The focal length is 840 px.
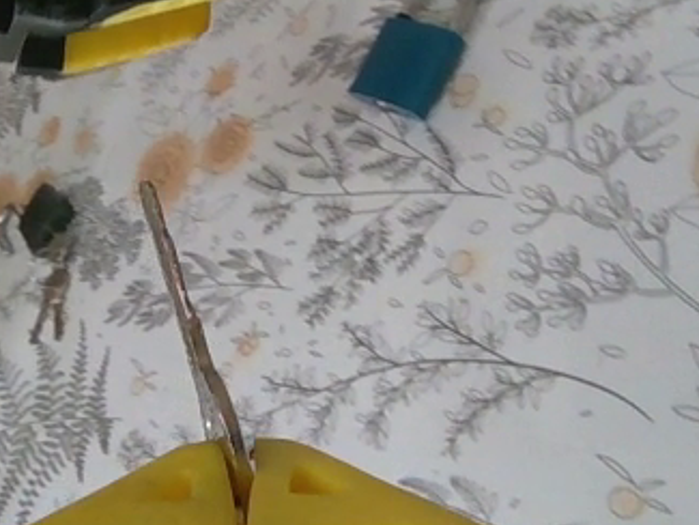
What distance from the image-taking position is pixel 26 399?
416 millimetres

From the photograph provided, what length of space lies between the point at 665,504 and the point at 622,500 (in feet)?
0.036

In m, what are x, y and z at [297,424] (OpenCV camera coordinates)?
(-0.020, 0.059, 0.319)

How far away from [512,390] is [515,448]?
0.69 inches

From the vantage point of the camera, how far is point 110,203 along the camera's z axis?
1.390ft

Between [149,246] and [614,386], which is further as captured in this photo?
[149,246]

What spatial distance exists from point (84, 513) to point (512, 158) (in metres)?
0.245

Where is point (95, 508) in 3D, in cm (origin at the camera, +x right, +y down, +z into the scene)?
(-2.3, 2.2, 7.7)

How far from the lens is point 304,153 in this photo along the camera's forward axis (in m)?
0.356

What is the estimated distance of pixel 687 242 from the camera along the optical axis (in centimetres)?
26.0

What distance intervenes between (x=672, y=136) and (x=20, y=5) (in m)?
0.198

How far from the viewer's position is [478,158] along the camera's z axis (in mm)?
308

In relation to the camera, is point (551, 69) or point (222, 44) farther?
point (222, 44)

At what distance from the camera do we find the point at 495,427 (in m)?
0.277

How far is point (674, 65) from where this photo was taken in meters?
0.276

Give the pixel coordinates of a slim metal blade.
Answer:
(183, 323)

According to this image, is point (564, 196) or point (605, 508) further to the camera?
point (564, 196)

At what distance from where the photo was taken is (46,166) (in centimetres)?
47.1
